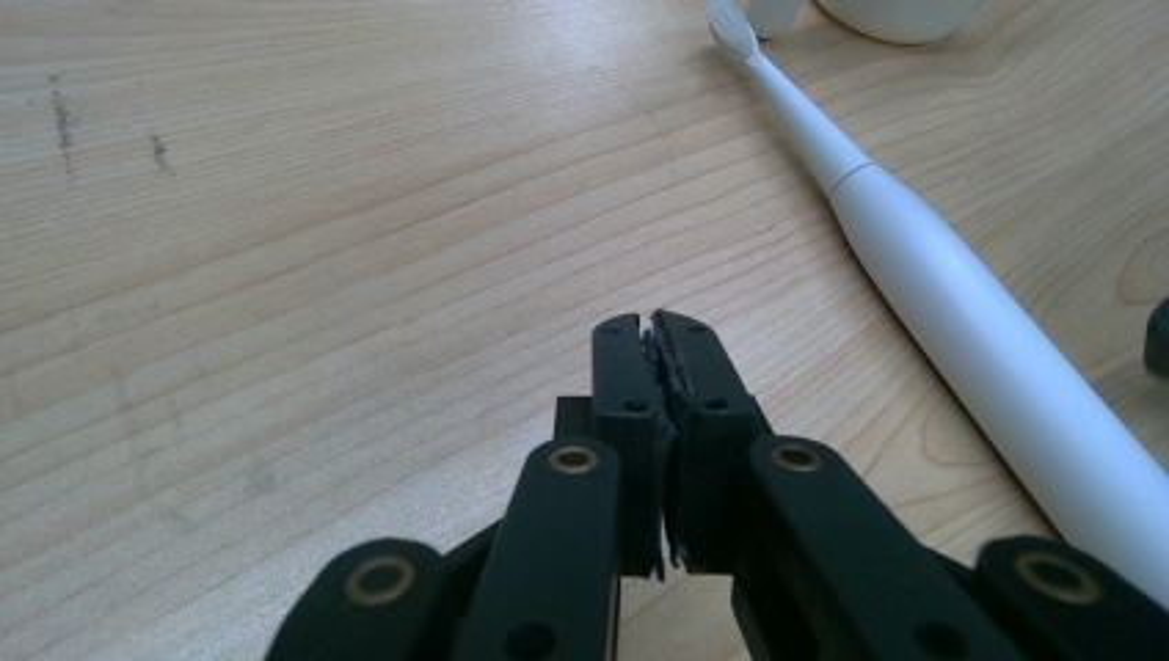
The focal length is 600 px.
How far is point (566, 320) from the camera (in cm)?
15.6
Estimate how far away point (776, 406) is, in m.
0.153
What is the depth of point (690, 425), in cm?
7.6
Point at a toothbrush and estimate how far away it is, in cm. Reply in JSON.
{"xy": [1093, 477], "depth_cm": 13.5}
